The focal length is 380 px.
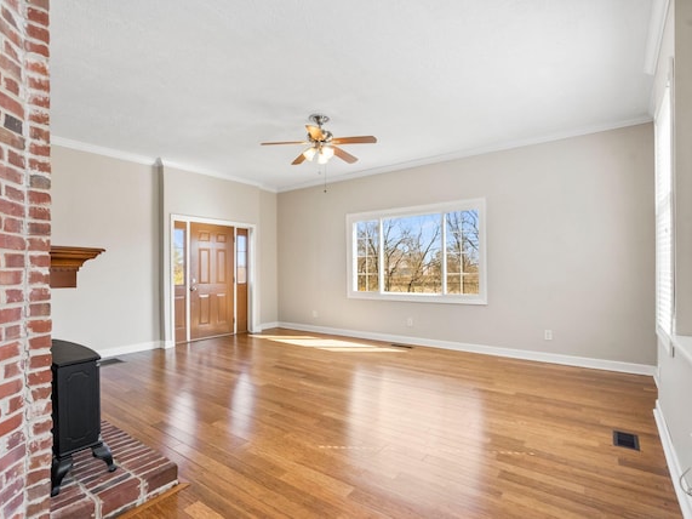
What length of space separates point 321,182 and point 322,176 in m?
0.29

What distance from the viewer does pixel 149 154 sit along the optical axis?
5.17 metres

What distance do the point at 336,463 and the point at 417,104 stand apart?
3207mm

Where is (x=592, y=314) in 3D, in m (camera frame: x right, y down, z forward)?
(2.79, 0.63, 4.44)

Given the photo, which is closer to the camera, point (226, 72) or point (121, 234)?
point (226, 72)

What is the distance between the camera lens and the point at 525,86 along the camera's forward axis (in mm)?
3471

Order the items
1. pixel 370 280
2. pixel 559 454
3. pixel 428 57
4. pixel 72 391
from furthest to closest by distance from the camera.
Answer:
1. pixel 370 280
2. pixel 428 57
3. pixel 559 454
4. pixel 72 391

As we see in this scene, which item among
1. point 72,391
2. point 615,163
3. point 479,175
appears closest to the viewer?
point 72,391

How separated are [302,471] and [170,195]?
15.1 ft

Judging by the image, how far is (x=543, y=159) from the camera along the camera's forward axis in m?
4.75

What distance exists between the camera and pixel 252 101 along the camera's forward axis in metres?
3.59

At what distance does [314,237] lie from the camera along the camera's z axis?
22.8 ft

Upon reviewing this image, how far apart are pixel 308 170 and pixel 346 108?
241 cm

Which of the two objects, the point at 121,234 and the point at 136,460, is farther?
the point at 121,234

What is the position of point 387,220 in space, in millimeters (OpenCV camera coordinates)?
(650, -631, 6108)

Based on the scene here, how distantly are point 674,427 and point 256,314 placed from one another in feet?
18.8

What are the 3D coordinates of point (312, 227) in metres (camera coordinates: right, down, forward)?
(-0.63, -0.59, 6.96)

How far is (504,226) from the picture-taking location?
16.4ft

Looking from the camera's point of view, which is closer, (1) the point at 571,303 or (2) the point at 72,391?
(2) the point at 72,391

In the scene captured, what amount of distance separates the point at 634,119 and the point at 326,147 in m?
3.33

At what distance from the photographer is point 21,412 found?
1423 millimetres

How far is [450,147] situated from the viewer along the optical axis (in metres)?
5.09

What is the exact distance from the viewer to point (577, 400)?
3390mm
